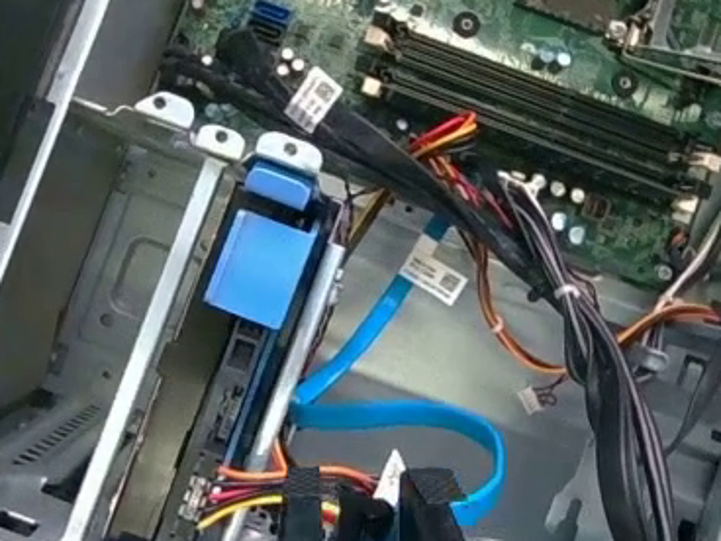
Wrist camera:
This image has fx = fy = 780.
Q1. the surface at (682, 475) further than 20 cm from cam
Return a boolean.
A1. true

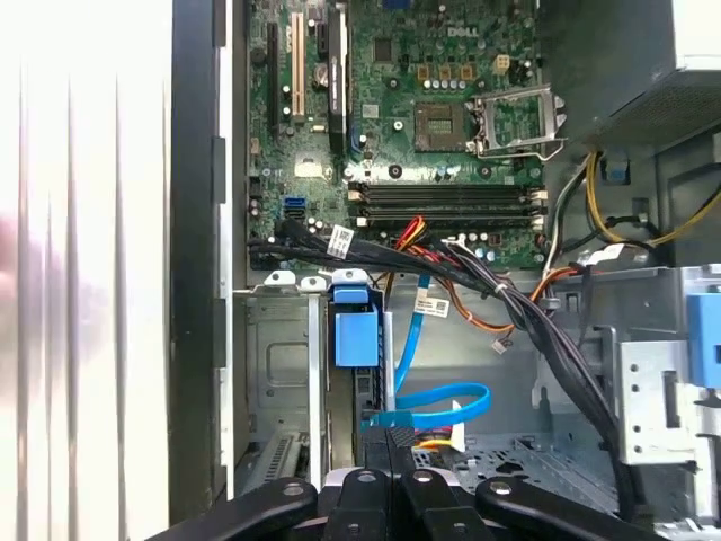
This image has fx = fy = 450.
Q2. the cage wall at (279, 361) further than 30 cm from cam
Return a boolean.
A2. true

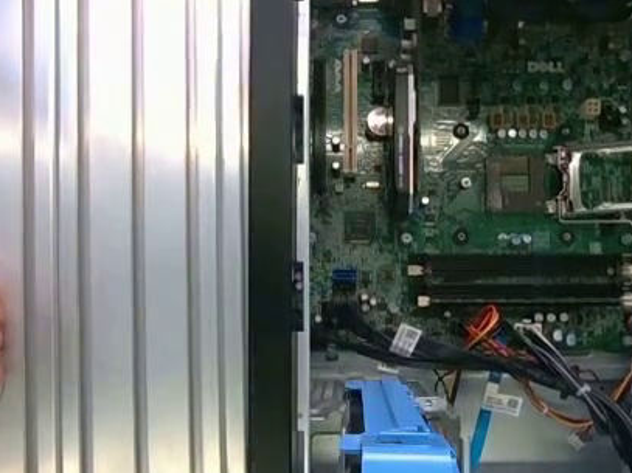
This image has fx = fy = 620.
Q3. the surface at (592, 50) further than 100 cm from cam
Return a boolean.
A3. false

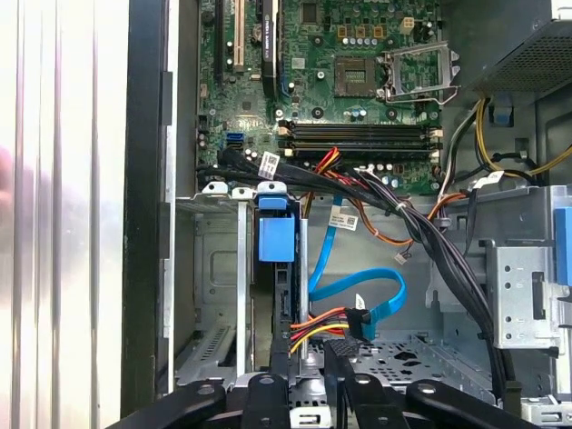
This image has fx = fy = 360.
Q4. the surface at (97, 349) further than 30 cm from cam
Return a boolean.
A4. true

